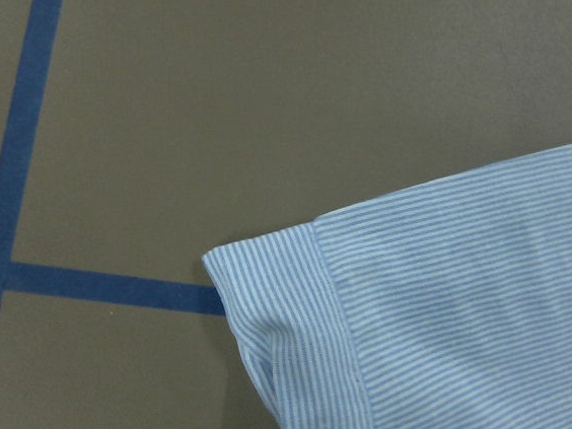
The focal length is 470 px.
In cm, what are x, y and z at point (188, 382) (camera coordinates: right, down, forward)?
(-3.5, 6.1, 17.0)

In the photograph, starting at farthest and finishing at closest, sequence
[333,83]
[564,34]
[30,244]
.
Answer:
[564,34] > [333,83] > [30,244]

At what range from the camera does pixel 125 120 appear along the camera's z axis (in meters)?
0.174

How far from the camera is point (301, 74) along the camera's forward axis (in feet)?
0.615

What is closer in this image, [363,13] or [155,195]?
[155,195]

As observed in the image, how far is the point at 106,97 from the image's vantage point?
174 mm

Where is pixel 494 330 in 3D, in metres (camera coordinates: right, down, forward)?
(0.084, 0.047, 0.189)

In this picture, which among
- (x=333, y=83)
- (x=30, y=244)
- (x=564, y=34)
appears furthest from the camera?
(x=564, y=34)

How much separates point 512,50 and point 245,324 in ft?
0.534

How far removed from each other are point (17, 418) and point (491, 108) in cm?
21.6

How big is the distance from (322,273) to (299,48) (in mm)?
90

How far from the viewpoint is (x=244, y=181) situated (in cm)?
18.0

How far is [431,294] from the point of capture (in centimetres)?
18.4

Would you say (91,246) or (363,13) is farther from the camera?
(363,13)

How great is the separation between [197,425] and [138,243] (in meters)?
0.068

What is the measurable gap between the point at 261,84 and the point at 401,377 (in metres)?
0.123

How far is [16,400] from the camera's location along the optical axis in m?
0.160

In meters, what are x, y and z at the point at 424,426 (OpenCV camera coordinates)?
(0.051, 0.078, 0.172)

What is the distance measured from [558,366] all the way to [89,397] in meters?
0.183

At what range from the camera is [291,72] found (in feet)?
0.613

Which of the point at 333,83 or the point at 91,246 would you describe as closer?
the point at 91,246

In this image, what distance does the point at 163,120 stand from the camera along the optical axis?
0.177m

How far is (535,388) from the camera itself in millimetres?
190
